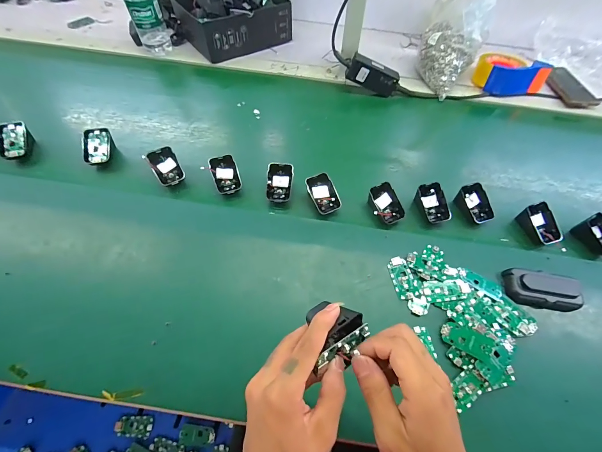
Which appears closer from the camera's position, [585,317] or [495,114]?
[585,317]

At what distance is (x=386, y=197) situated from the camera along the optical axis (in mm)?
507

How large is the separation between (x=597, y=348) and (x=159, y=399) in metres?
0.602

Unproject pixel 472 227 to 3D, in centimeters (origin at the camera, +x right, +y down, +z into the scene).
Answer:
(30.0, 0.3, 50.0)

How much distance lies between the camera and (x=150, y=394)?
0.376 m

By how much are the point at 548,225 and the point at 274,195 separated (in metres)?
0.472

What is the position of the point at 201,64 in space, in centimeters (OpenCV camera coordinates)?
(-24.3, -39.6, 73.2)

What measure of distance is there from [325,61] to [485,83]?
15.28 inches

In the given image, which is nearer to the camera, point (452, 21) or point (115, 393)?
point (115, 393)

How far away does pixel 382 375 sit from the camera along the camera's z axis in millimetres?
236

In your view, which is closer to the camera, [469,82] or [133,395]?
[133,395]

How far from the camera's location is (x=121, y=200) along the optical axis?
1.732ft

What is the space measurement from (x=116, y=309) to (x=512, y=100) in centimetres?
92.2

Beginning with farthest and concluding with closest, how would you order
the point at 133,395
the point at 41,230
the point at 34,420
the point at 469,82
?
1. the point at 469,82
2. the point at 34,420
3. the point at 41,230
4. the point at 133,395

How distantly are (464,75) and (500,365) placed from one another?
28.10 inches

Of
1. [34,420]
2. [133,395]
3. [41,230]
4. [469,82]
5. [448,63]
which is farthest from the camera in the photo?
[469,82]

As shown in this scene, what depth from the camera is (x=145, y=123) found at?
620mm

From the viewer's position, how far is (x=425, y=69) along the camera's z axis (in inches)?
26.74

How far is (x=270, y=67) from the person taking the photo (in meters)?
0.735

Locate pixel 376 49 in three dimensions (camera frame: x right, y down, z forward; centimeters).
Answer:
(20.7, -48.0, 79.2)

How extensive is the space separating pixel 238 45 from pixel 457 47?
0.513m

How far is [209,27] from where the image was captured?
67.0 centimetres

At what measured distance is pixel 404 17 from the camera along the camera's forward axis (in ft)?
2.756
